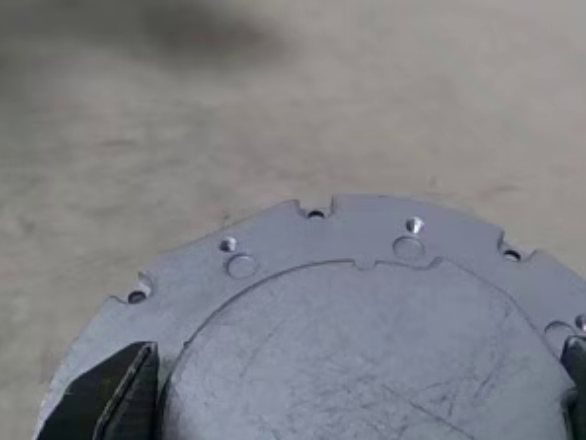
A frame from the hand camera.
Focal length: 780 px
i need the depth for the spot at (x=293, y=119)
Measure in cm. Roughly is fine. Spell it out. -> eighteen centimetres
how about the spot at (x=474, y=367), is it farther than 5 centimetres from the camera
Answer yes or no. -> yes
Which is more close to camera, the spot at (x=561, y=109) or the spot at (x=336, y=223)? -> the spot at (x=336, y=223)
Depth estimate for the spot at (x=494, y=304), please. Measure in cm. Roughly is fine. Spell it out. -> eleven centimetres
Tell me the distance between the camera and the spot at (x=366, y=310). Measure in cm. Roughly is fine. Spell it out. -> eleven centimetres
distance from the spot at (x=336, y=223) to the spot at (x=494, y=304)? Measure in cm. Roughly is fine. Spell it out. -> three centimetres
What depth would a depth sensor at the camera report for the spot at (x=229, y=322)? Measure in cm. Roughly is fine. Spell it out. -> eleven centimetres
